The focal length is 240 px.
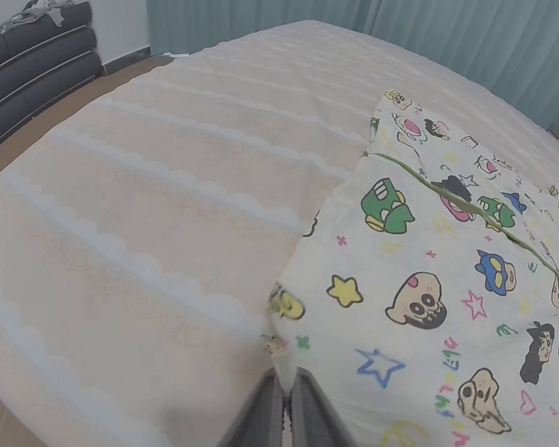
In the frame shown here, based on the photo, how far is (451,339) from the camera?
0.121 m

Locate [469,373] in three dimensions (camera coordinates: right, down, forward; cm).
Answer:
(10.7, 8.2, 9.7)

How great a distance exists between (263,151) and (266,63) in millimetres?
287

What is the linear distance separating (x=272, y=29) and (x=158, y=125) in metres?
0.714

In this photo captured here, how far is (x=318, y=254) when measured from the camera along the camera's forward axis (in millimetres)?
151

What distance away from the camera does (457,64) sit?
107.3 cm

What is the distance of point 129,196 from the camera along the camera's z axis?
169mm

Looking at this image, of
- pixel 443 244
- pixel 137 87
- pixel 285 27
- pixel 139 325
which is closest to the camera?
pixel 139 325

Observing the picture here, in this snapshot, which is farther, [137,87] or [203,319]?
[137,87]

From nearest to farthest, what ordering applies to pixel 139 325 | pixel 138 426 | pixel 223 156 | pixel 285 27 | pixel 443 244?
pixel 138 426
pixel 139 325
pixel 443 244
pixel 223 156
pixel 285 27

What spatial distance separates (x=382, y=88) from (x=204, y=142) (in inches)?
14.44

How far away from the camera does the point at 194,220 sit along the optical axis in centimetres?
16.3

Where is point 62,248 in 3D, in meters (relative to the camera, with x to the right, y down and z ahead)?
(-0.149, 0.014, 0.133)

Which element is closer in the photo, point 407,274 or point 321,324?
point 321,324

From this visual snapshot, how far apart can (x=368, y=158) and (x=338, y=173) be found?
0.131ft

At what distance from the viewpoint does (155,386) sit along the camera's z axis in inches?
3.72

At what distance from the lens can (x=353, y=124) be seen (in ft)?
0.929

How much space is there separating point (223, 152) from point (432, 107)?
1.382ft

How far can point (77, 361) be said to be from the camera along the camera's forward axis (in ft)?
0.305

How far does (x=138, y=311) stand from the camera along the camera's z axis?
0.385ft

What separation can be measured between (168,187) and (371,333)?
0.564 ft

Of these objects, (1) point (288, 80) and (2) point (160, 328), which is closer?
(2) point (160, 328)

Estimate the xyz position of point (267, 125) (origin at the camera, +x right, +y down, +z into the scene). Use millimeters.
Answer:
(-13, -107, 256)
